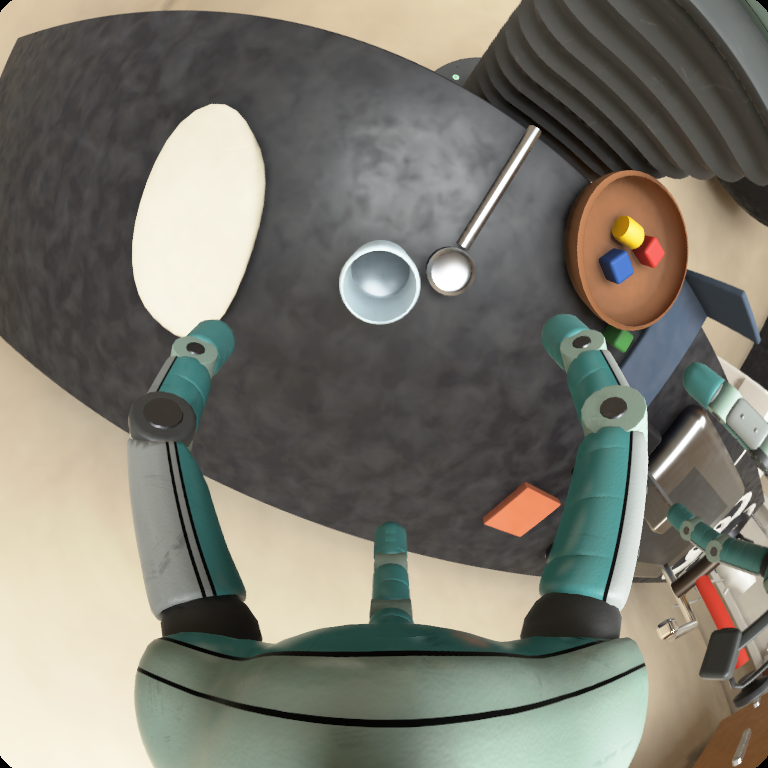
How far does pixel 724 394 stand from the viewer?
0.091m

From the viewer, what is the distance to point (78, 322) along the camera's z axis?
353 mm

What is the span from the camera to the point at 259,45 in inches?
7.86

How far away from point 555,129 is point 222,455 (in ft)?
2.386

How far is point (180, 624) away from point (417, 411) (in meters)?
0.402

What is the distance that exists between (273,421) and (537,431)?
390mm

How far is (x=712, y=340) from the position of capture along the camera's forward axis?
4.213 ft

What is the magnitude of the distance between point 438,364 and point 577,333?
30.0cm

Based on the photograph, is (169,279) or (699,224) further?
(699,224)

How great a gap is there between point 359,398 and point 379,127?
0.328 m

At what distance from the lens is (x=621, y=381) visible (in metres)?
0.070

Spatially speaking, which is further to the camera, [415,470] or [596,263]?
[415,470]

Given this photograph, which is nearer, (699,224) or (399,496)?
(399,496)

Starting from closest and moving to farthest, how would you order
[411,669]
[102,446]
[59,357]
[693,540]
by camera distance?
[411,669] → [693,540] → [59,357] → [102,446]

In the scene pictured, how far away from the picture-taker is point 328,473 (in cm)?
48.4

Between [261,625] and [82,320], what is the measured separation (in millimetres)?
671

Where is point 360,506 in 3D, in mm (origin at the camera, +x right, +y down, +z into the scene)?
(-40, 208, 521)

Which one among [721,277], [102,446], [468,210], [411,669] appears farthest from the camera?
[721,277]

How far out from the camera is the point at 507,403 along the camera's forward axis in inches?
16.66

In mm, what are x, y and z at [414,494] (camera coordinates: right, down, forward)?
(50, 181, 507)

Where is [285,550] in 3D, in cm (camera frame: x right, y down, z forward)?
(-24.4, 41.3, 70.1)

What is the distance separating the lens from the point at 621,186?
0.271 meters

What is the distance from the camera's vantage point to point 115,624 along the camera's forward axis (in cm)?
32.9
